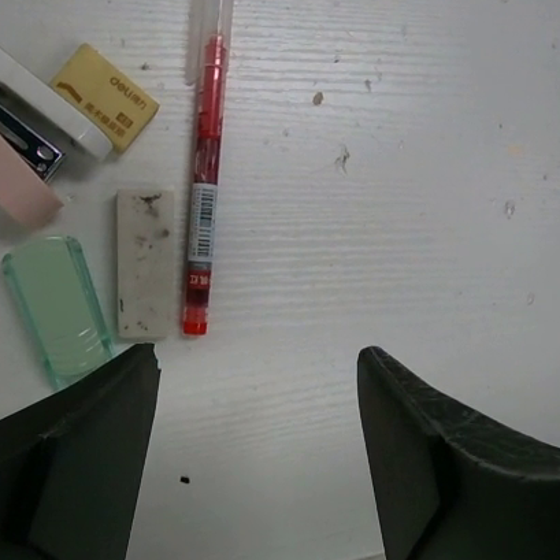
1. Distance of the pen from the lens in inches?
8.1 in
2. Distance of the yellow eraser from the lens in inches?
7.2 in
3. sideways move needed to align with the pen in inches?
Left by 0.8 in
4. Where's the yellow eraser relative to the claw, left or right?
Left
